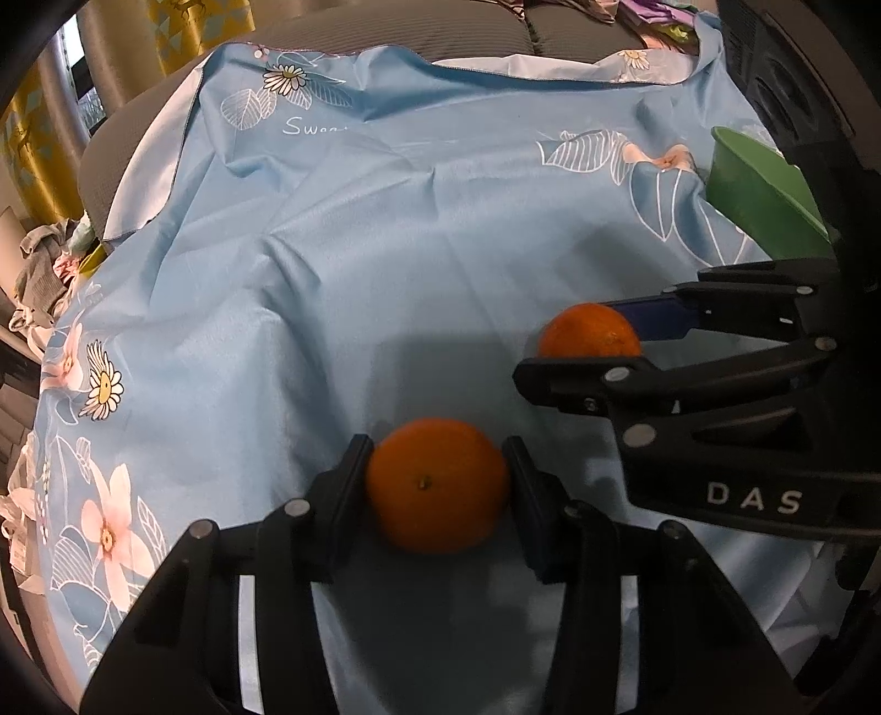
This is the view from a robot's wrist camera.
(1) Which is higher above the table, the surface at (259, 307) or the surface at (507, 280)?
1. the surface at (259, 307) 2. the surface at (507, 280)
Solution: 1
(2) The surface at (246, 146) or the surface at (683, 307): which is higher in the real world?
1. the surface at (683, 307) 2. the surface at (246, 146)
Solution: 1
